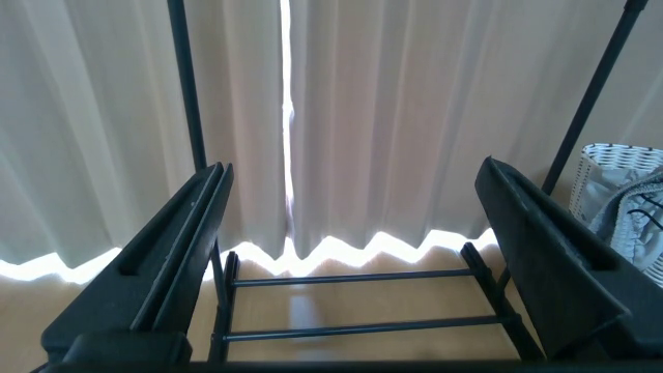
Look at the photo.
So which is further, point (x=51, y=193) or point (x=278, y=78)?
point (x=51, y=193)
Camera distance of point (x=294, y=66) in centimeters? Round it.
71 cm
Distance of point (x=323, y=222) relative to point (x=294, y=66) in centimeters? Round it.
47 cm
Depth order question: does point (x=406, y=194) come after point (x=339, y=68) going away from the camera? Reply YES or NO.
YES
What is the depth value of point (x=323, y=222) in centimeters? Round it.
101 cm
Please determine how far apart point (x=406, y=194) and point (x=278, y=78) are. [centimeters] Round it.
49 cm
